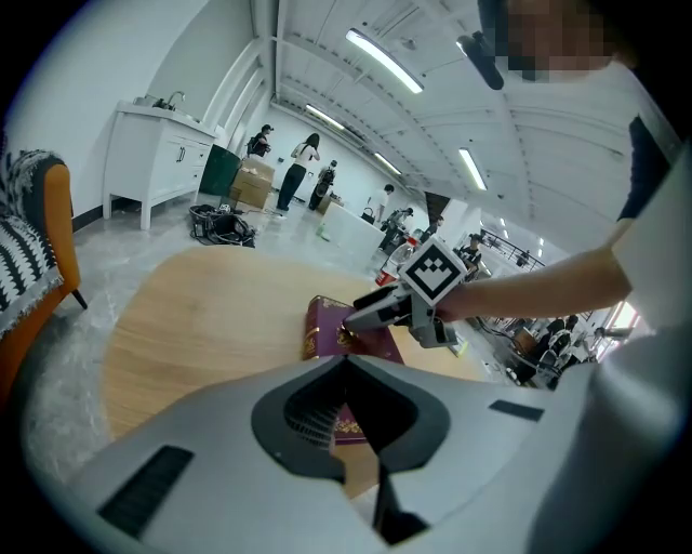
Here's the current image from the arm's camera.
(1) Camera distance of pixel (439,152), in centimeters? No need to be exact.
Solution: I'd estimate 291 centimeters.
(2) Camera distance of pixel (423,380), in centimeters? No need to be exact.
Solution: I'd estimate 6 centimeters.
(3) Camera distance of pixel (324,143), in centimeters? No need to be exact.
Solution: I'd estimate 440 centimeters.
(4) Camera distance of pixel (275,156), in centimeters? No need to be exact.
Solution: I'd estimate 424 centimeters.
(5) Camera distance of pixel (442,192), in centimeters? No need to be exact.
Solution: I'd estimate 446 centimeters.
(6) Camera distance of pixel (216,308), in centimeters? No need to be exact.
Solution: I'd estimate 21 centimeters.
